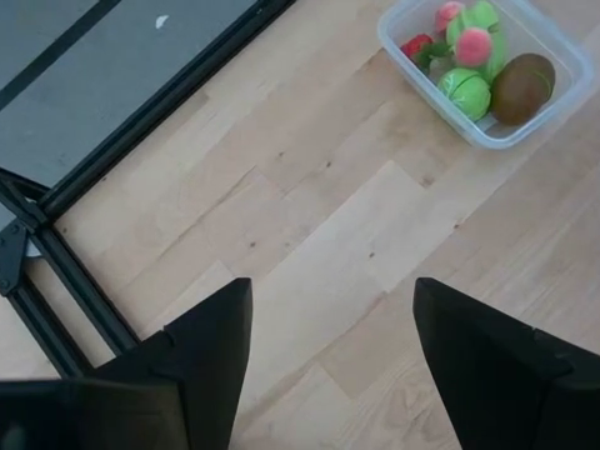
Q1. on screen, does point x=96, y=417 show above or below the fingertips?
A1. below

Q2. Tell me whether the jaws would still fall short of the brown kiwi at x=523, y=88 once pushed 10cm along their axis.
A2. yes

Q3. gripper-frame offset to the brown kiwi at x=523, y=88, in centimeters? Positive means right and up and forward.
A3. [+18.5, +5.1, +27.8]

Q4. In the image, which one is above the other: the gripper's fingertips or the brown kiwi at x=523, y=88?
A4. the brown kiwi at x=523, y=88

